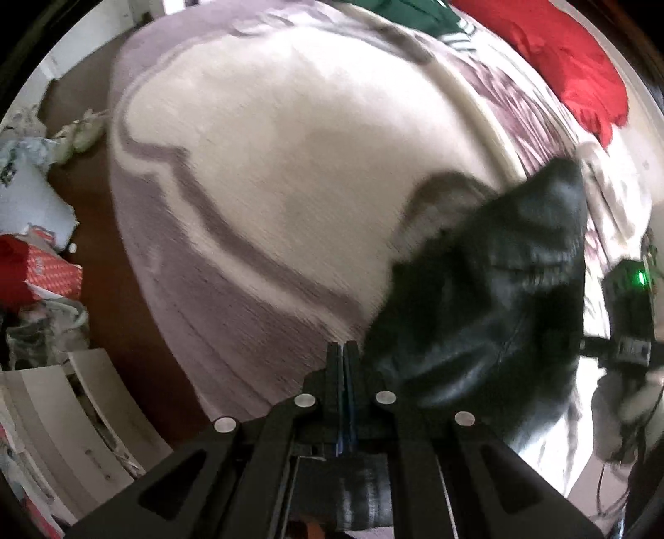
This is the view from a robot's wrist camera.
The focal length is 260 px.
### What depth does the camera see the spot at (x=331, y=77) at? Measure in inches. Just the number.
8.0

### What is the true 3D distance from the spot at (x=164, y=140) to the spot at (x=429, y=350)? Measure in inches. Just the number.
10.9

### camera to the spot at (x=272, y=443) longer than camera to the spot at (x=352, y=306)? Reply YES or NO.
NO

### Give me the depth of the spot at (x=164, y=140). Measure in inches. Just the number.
6.6

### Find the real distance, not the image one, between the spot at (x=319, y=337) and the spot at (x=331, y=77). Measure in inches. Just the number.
9.9

